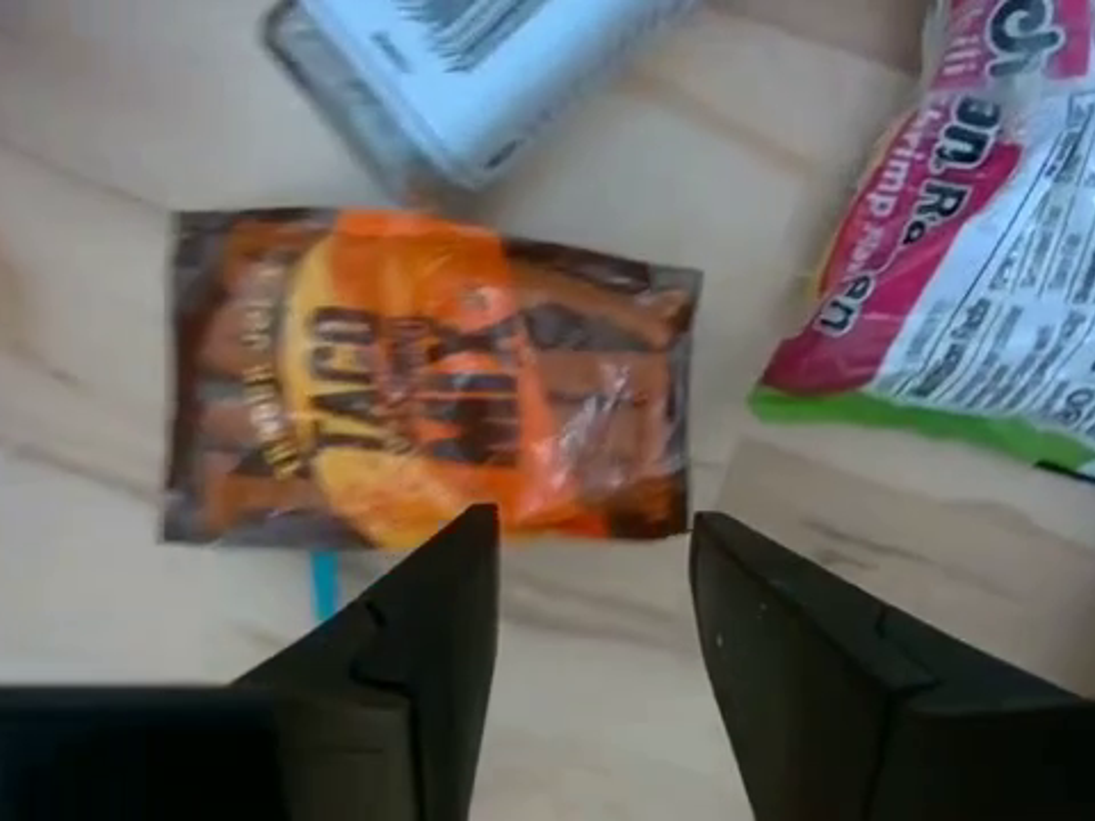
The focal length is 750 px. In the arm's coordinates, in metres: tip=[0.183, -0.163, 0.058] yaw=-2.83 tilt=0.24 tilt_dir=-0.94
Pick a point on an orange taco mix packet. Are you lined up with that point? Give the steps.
Orange taco mix packet: pixel (427, 411)
Going straight down, the gripper lands at: (598, 479)
Gap right in the image ≈ -0.037 m
Gap up in the image ≈ 0.012 m
Image right, in the arm's axes = (cos(yaw), sin(yaw)) = (cos(-2.83), sin(-2.83)) = (-0.952, -0.307)
Image up, in the arm's axes = (-sin(yaw), cos(yaw)) = (0.307, -0.952)
Move = gap right * image right + gap up * image up = -0.037 * (-0.952, -0.307) + 0.012 * (0.307, -0.952) = (0.039, 0.000) m
Goal = tip + move = (0.183, -0.163) + (0.039, 0.000) = (0.222, -0.163) m
Length of the move = sqrt(0.039^2 + 0.000^2) = 0.039 m
Lined up (within 0.02 m)? 0.039 >= 0.02, so no
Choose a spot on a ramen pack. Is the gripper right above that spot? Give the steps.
Ramen pack: pixel (1077, 206)
Going straight down, the gripper lands at: (598, 479)
Gap right in the image ≈ 0.083 m
Gap up in the image ≈ 0.053 m
Image right, in the arm's axes = (cos(yaw), sin(yaw)) = (cos(-2.83), sin(-2.83)) = (-0.952, -0.307)
Image up, in the arm's axes = (-sin(yaw), cos(yaw)) = (0.307, -0.952)
Move = gap right * image right + gap up * image up = 0.083 * (-0.952, -0.307) + 0.053 * (0.307, -0.952) = (-0.063, -0.076) m
Goal = tip + move = (0.183, -0.163) + (-0.063, -0.076) = (0.120, -0.239) m
Length of the move = sqrt((-0.063)^2 + (-0.076)^2) = 0.099 m
Lined up (within 0.02 m)? 0.099 >= 0.02, so no
